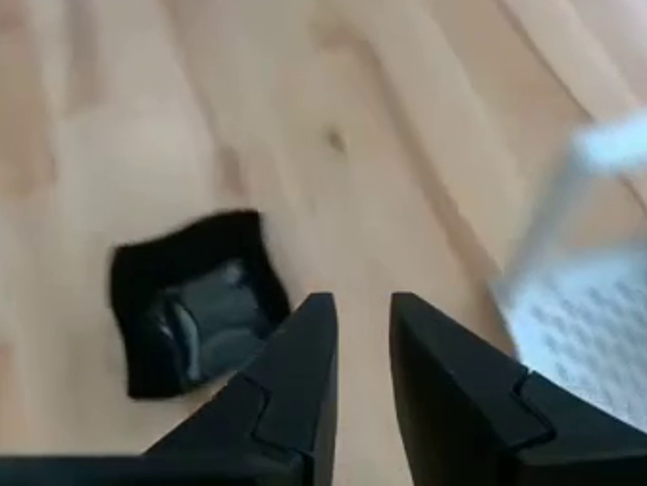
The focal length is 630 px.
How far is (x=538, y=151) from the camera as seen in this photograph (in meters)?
0.372

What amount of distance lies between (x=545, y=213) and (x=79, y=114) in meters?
0.313

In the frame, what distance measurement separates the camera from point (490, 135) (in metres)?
0.379

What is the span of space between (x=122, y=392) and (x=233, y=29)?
0.249m

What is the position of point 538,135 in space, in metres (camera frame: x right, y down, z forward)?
(0.129, -0.064, 0.376)

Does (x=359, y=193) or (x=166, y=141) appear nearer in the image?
(x=359, y=193)

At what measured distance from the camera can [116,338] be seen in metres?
0.350

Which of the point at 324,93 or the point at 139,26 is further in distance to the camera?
the point at 139,26

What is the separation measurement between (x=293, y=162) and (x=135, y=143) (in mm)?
104

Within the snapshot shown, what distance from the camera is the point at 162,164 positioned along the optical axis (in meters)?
0.392

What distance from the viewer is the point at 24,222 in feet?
1.261

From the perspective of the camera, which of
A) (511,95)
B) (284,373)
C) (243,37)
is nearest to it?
(284,373)

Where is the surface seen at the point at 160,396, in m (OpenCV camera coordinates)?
(-0.085, 0.080, 0.331)

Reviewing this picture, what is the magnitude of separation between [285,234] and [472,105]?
14.1cm

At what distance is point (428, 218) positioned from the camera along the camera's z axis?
361 mm

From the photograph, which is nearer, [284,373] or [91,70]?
[284,373]

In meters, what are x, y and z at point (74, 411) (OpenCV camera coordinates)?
(-0.133, 0.090, 0.336)

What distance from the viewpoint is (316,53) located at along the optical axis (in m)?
0.415

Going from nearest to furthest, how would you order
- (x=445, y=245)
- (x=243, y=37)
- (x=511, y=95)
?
(x=445, y=245), (x=511, y=95), (x=243, y=37)

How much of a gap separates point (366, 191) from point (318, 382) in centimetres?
30.4

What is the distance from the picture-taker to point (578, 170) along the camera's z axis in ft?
0.654

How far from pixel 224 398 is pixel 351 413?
0.871 feet

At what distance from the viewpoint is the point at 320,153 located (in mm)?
385
